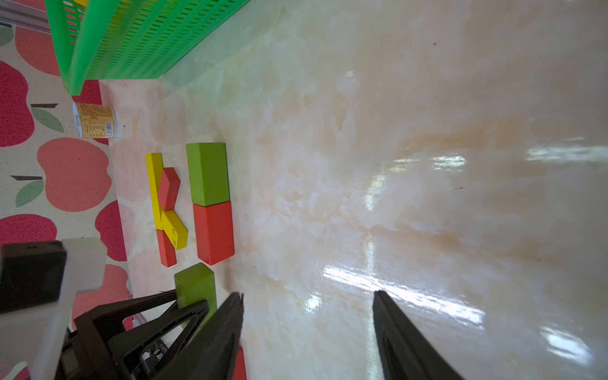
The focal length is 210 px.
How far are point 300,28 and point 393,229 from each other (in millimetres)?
152

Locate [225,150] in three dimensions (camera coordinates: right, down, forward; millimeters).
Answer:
(-87, -34, 232)

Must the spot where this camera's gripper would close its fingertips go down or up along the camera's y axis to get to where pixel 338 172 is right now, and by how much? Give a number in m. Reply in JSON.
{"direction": "up", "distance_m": 0.059}

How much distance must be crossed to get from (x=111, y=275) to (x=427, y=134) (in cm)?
87.7

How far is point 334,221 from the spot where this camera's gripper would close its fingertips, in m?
0.073

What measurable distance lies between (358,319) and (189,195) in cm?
26.3

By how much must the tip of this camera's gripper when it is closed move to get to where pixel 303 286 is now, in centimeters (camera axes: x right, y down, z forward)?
(-0.2, 3.4, 9.2)

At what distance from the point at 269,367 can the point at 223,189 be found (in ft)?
0.621

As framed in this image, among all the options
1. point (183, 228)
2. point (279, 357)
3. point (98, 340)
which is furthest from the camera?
point (183, 228)

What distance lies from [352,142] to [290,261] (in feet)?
0.373

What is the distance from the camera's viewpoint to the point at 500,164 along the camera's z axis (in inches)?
4.00

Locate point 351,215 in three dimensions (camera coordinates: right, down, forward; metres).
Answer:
(0.033, 0.021, 0.152)

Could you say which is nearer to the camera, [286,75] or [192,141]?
[286,75]

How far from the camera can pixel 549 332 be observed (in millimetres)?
98

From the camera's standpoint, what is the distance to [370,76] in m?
0.134

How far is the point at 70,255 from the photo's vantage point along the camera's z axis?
12.7 centimetres

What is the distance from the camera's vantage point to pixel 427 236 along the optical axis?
0.406ft

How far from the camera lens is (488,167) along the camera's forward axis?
104 millimetres

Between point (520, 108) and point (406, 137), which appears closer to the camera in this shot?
point (520, 108)

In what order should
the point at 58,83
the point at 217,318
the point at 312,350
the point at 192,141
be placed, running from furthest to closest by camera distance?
the point at 58,83 → the point at 192,141 → the point at 312,350 → the point at 217,318

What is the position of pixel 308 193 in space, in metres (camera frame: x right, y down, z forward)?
(0.003, 0.008, 0.173)

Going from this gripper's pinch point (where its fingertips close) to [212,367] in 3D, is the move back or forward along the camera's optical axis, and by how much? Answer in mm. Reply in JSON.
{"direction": "back", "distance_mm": 23}

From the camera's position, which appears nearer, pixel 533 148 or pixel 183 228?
pixel 533 148

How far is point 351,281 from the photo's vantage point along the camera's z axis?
0.157 meters

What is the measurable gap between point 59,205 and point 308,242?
0.746 meters

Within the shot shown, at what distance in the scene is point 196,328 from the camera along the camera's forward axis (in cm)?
19.9

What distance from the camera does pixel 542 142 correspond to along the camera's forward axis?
0.304 feet
